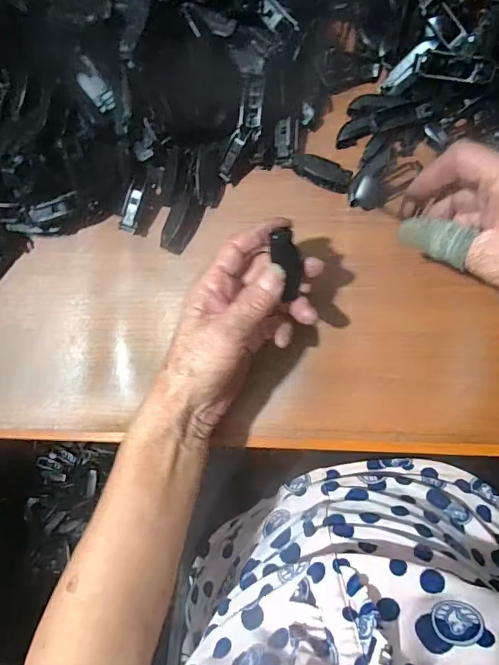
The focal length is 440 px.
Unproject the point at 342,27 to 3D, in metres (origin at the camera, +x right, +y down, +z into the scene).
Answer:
(0.077, -0.254, 0.355)

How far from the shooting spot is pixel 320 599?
0.994 feet

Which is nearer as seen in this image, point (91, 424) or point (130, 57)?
point (130, 57)

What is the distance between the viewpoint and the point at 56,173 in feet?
1.107

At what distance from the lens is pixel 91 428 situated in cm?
37.6

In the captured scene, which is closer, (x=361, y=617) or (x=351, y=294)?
(x=361, y=617)

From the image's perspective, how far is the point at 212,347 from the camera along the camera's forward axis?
10.48 inches

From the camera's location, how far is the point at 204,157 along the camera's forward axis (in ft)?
1.154

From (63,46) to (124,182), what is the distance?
0.328 feet

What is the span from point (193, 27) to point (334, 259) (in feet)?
0.665

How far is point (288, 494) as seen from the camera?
1.444ft

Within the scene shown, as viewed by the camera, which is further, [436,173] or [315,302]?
[315,302]

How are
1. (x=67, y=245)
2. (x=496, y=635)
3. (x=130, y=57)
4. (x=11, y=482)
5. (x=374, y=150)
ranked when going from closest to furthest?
(x=496, y=635), (x=130, y=57), (x=374, y=150), (x=67, y=245), (x=11, y=482)

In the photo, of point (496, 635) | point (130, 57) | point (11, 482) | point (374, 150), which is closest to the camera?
point (496, 635)

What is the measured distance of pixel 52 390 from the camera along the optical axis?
0.381m

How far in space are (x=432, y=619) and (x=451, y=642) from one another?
0.017 metres

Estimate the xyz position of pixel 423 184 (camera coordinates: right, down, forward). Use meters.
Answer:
(0.110, -0.094, 0.271)

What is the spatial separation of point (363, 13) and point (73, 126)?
0.829 ft

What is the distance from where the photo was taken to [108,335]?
0.379 meters

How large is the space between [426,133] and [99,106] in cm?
25.5

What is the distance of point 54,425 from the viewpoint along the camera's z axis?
375mm

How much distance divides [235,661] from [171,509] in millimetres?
106

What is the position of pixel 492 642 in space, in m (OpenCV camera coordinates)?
(0.141, 0.179, 0.257)
